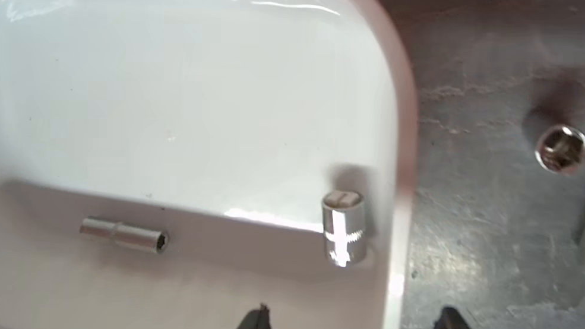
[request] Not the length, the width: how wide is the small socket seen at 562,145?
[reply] Roughly 1.7 cm
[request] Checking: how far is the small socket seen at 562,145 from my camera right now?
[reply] Roughly 14.8 cm
